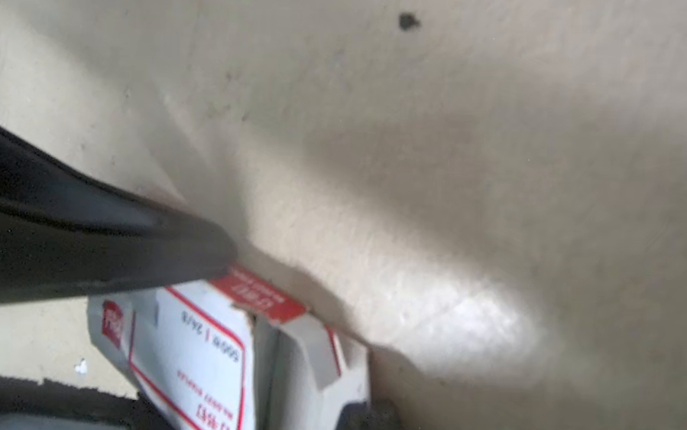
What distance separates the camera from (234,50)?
0.118 meters

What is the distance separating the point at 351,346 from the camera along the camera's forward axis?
10.5cm

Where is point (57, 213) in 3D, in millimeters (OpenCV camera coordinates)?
(-55, -1, 103)

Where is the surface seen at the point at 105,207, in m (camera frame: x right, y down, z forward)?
(-0.048, -0.002, 0.107)

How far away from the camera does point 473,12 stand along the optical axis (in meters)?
0.080

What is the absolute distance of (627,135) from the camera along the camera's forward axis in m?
0.069

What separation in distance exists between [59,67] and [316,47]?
11.7 centimetres

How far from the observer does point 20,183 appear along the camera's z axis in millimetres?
102

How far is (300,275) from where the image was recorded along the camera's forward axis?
115 millimetres

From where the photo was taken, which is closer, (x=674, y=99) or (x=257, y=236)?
(x=674, y=99)

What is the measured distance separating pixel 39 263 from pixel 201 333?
36 mm

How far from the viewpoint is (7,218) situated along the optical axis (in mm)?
92

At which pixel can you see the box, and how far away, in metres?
[189, 374], 0.123 metres

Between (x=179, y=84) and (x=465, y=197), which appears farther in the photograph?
(x=179, y=84)

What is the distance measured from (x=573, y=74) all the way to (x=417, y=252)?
3.9cm

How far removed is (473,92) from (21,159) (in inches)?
3.37

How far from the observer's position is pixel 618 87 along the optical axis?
6.8 centimetres

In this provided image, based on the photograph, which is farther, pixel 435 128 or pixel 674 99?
pixel 435 128
